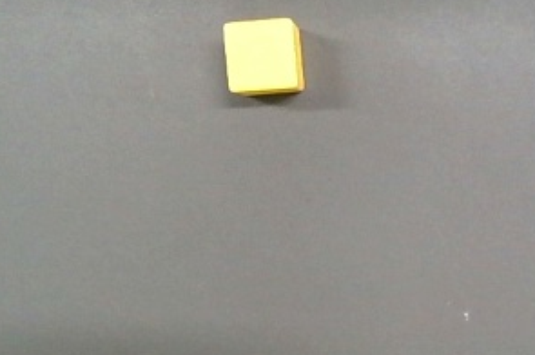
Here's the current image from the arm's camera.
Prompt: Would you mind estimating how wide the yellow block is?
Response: The breadth of the yellow block is about 5.2 centimetres.

